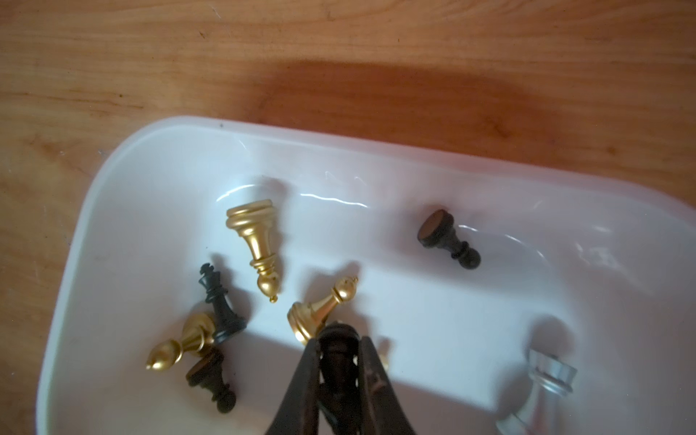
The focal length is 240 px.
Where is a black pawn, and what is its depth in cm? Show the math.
Pixel: (436, 233)
Edges: (428, 217), (463, 267)
Size in pixels = sqrt((463 - 428)^2 + (267 - 217)^2) = 61 px
Actual size: about 3.2 cm
Depth = focal length * actual size / size in pixels = 240 * 3.2 / 61 = 12.6 cm
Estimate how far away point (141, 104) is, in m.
0.194
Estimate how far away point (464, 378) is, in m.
0.131
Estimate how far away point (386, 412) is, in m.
0.062
